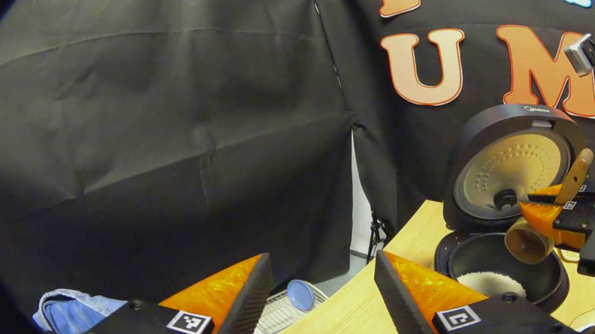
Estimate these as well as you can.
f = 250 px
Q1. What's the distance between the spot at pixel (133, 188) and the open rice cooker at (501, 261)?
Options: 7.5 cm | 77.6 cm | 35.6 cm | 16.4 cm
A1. 77.6 cm

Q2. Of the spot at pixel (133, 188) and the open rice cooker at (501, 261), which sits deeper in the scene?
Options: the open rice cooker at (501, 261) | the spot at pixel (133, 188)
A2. the spot at pixel (133, 188)

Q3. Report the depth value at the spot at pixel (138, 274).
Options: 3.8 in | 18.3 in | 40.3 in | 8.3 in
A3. 18.3 in

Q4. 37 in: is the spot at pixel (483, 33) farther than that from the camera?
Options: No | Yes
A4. No

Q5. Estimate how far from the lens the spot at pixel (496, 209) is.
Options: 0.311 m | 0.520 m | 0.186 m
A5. 0.311 m

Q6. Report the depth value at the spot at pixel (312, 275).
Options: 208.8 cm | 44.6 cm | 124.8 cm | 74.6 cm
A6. 124.8 cm

